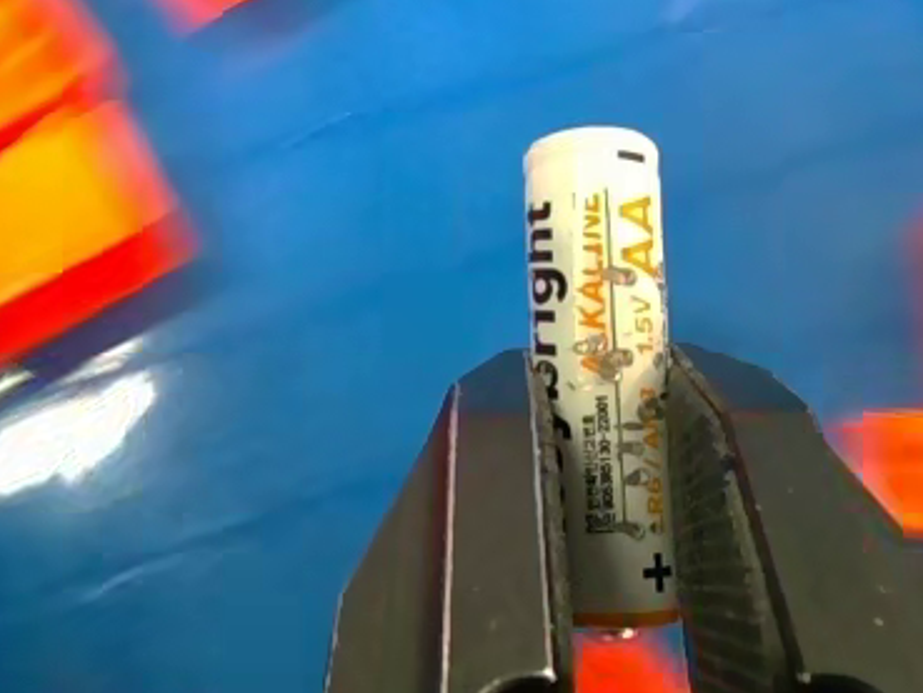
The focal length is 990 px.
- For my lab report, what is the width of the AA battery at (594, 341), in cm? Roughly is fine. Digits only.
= 1
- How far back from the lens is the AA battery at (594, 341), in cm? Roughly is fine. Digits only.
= 9
